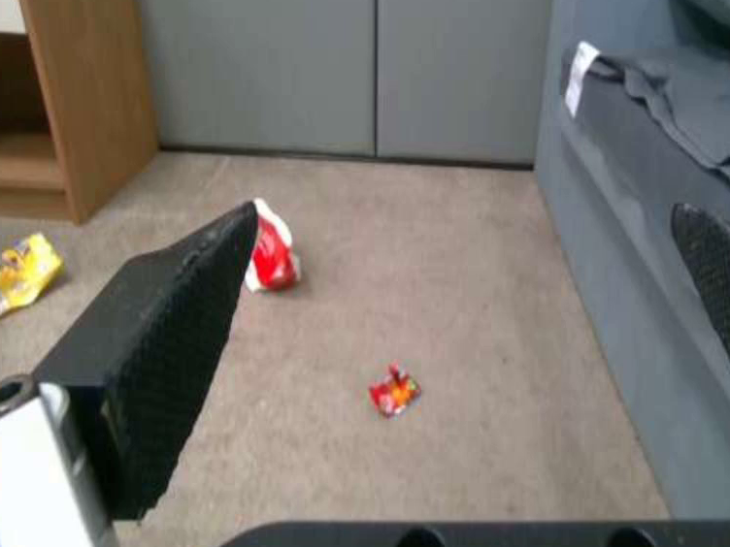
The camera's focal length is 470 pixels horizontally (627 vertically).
Q: For this photo, is the yellow wrapper at (9, 279) or the small red wrapper at (394, 391) closer to the camera? Return JSON.
A: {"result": "small red wrapper"}
Q: How far is the sofa from the yellow wrapper at (9, 279) in centimeters? Return JSON.
A: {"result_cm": 98.5}
Q: The sofa is how far from the camera in centimeters? Return JSON.
A: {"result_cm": 46.9}
Q: Estimate the distance between the camera and the nightstand. [centimeters] Return JSON.
A: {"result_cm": 88.9}
